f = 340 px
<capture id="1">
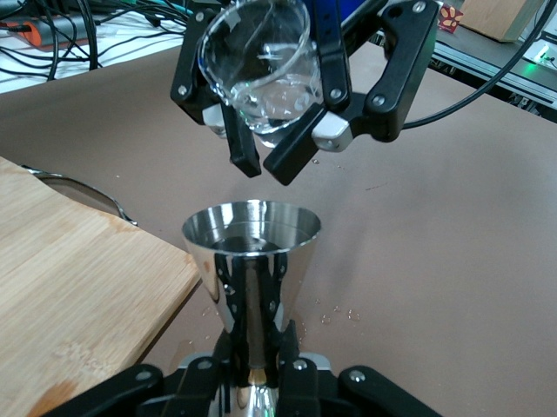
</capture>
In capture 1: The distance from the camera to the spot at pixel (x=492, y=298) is 13.1 inches.
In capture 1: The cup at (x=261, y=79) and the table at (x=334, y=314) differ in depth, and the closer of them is the cup.
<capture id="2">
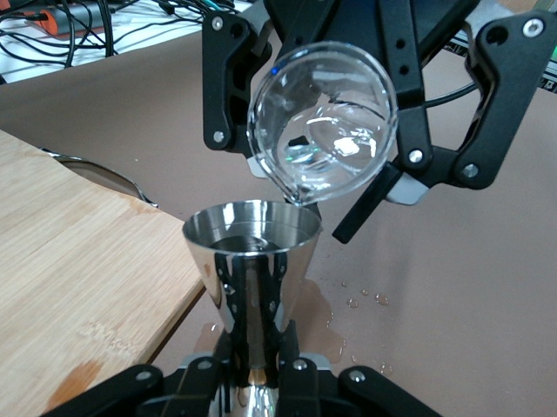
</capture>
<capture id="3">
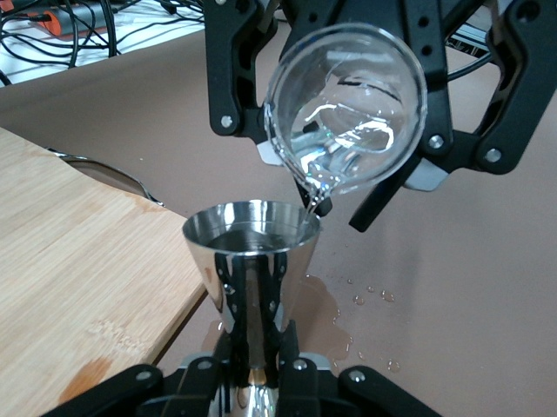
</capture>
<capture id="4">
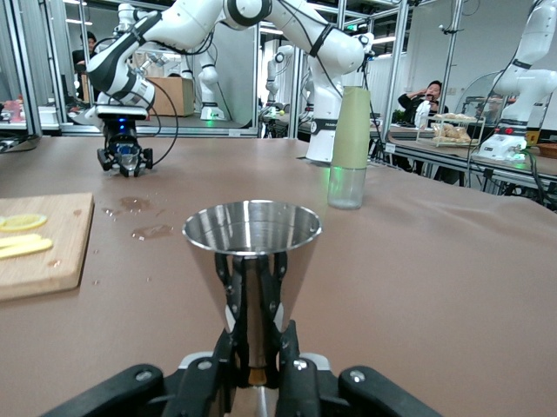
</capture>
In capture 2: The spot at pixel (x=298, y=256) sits 3.9 inches from the camera.
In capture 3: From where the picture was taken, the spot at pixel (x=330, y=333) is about 8.9 inches away.
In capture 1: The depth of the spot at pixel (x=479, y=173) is 21.6 inches.
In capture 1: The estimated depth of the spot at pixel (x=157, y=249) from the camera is 9.6 inches.
